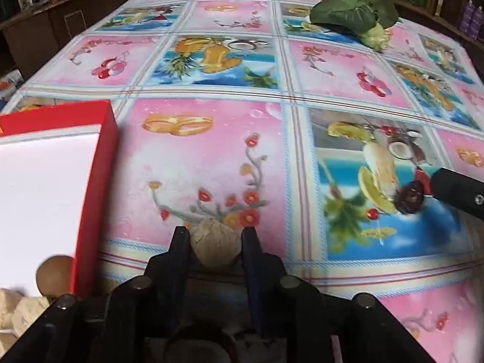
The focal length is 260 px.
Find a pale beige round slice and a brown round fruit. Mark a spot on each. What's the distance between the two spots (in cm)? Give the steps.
Pale beige round slice: at (215, 245), depth ≈ 11.2 cm
Brown round fruit: at (54, 275), depth ≈ 9.4 cm
Difference in the image plane ≈ 7.6 cm
Depth difference = 11.2 - 9.4 = 1.8 cm
Total distance = √(difference in the image plane² + depth difference²) = √(7.6² + 1.8²) = 7.8 cm
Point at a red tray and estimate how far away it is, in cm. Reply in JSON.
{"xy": [106, 178], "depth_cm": 14.8}
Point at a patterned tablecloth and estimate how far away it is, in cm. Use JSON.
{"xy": [201, 153], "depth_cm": 16.8}
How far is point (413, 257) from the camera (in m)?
0.11
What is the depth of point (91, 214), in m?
0.12
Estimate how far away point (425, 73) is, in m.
0.26
